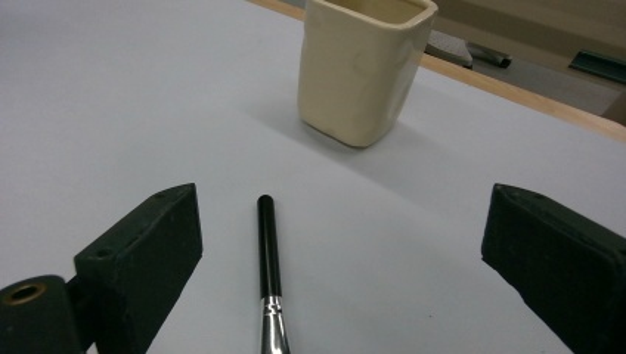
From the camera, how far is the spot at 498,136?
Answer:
31.5 cm
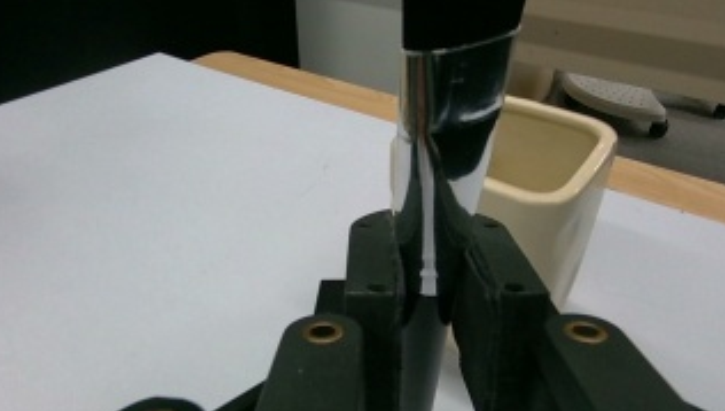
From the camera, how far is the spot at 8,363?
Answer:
25.4 cm
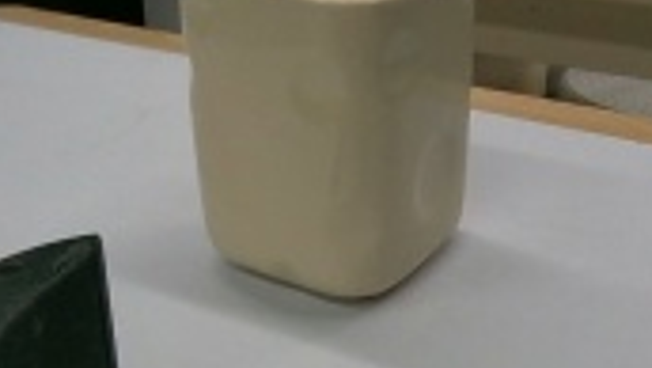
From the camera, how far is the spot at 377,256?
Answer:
27.0 cm
